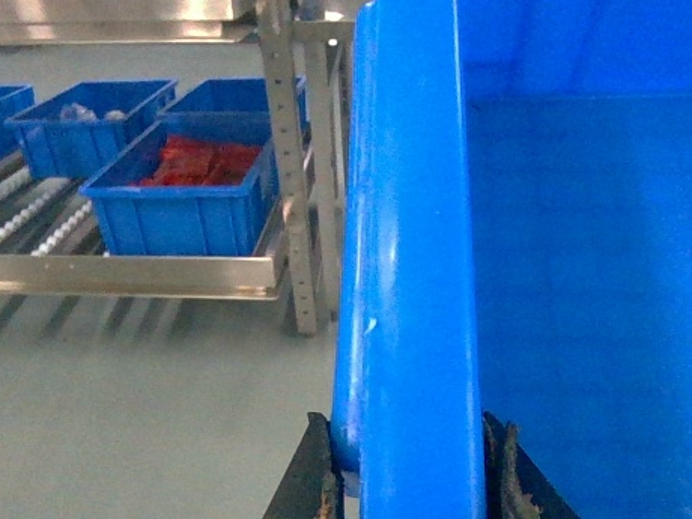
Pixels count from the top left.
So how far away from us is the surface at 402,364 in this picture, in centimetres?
about 8 centimetres
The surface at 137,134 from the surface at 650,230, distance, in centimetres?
about 161 centimetres
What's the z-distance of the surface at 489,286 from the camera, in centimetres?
about 26 centimetres
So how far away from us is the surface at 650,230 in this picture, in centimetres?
about 27 centimetres
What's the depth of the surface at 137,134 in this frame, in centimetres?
about 168 centimetres
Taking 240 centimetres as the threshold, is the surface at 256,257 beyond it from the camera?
no
